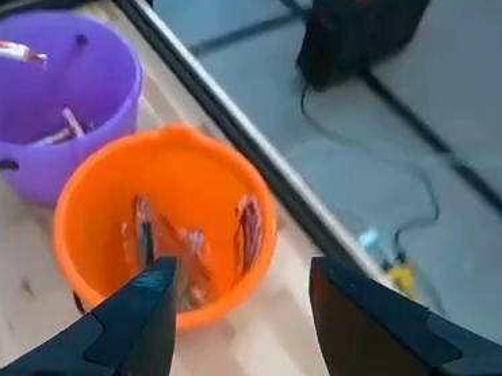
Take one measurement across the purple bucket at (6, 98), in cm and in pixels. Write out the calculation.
Actual span: about 18.4 cm
Edge pixels: (8, 183), (71, 13)
Span in pixels = sqrt((71 - 8)^2 + (183 - 13)^2) = 181 px
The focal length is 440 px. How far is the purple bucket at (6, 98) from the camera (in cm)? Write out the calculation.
Distance = focal length * actual span / span in pixels = 440 * 18.4 / 181 = 44.7 cm
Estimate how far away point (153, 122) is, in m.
0.55
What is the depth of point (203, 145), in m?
0.37
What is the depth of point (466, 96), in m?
1.81
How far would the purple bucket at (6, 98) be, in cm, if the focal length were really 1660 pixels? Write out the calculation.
Distance = focal length * actual span / span in pixels = 1660 * 18.4 / 181 = 168.8 cm
